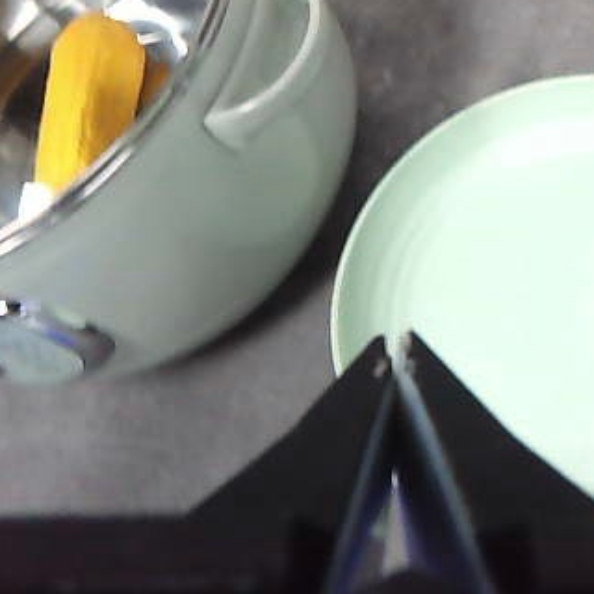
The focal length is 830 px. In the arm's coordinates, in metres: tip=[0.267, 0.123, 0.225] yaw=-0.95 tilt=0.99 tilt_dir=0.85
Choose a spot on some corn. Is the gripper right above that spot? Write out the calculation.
Corn: pixel (90, 97)
Spot straight below the gripper: (585, 577)
Gap right in the picture ≈ -0.193 m
Gap up in the picture ≈ 0.199 m
Picture right, in the arm's axes = (cos(yaw), sin(yaw)) = (cos(-0.95), sin(-0.95)) = (0.582, -0.813)
Picture up, in the arm's axes = (-sin(yaw), cos(yaw)) = (0.813, 0.582)
Move = gap right × picture right + gap up × picture up = -0.193 × (0.582, -0.813) + 0.199 × (0.813, 0.582) = (0.049, 0.273) m
Target = tip + move = (0.267, 0.123) + (0.049, 0.273) = (0.316, 0.396) m
Distance to move = √(0.049² + 0.273²) = 0.277 m
Lined up (within 0.02 m)? 0.277 ≥ 0.02, so no
